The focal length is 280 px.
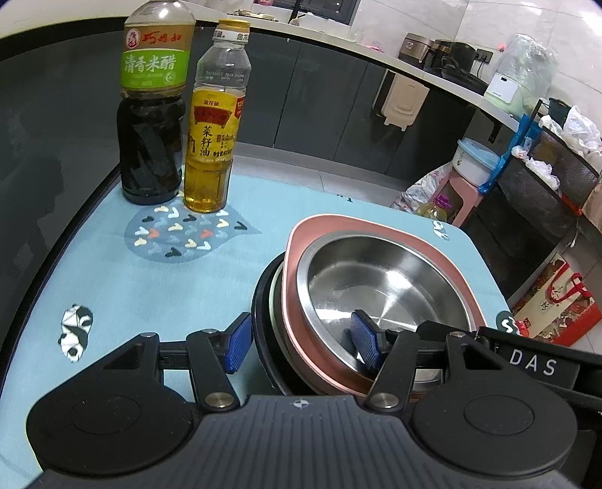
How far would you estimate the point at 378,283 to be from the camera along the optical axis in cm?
19.1

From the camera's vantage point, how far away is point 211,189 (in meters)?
0.283

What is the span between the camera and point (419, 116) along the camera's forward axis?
124.1 centimetres

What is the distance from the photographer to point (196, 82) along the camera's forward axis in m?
0.212

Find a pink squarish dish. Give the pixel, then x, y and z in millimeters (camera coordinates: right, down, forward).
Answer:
(338,225), at (26, -18, 190)

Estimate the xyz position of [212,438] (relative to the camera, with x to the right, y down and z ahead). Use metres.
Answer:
(-0.018, 0.038, 0.047)

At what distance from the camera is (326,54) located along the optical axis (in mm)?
1038

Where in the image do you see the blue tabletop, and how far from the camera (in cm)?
(150, 285), 21.5 cm

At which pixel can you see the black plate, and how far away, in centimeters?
(261, 320), 13.7 centimeters

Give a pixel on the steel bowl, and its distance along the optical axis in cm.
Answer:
[376,285], 19.1 cm

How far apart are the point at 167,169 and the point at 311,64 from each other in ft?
3.673

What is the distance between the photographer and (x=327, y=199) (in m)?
0.384

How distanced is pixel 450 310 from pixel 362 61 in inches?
50.76

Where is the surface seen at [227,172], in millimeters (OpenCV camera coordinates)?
(-78, -84, 284)

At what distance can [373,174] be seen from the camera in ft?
4.917

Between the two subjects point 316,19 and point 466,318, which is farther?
point 316,19

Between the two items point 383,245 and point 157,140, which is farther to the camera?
point 157,140

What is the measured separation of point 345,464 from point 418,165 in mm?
1640

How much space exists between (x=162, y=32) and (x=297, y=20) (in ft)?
5.148

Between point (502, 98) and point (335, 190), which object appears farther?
point (335, 190)

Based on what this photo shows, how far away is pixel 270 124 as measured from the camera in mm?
1272
